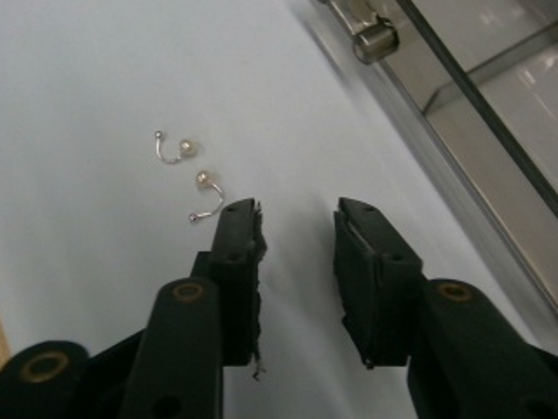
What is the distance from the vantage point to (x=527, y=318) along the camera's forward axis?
0.111 meters

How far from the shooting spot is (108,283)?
0.399 feet

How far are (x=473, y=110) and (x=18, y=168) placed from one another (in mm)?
156

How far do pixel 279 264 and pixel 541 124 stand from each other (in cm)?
9.2

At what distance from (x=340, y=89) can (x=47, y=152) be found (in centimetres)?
10.5

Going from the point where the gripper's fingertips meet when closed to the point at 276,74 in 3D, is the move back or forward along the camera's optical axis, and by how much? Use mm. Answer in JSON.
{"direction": "forward", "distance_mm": 18}

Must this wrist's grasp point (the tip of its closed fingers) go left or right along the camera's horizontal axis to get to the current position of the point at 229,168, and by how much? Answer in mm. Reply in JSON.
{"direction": "left", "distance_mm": 21}

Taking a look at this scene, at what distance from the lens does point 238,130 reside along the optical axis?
128 millimetres

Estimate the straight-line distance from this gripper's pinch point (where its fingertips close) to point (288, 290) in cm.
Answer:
1.9

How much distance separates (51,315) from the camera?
12.1cm

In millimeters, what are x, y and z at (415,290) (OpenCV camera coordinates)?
(25, 15, 71)

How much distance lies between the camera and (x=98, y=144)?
13.1 centimetres

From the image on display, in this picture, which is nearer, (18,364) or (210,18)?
(18,364)

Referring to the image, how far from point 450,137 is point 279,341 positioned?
8.3cm

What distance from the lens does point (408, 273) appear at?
70 mm

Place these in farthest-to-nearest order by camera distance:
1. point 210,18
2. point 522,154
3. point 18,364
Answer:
point 210,18, point 522,154, point 18,364

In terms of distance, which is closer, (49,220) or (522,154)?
(522,154)

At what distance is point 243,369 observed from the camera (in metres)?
0.114

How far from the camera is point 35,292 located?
0.123m

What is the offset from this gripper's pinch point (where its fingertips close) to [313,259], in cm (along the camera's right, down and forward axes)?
(0.6, 0.9, 0.6)

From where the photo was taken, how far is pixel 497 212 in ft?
0.380

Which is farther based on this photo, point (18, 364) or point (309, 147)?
point (309, 147)

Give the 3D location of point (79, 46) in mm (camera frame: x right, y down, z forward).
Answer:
(-75, -61, 139)

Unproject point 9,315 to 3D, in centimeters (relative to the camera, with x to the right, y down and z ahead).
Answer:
(-9.0, 3.5, 12.2)

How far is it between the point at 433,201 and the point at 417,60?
47mm

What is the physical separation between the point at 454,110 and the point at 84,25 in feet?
0.448

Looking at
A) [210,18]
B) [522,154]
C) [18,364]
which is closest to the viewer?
[18,364]
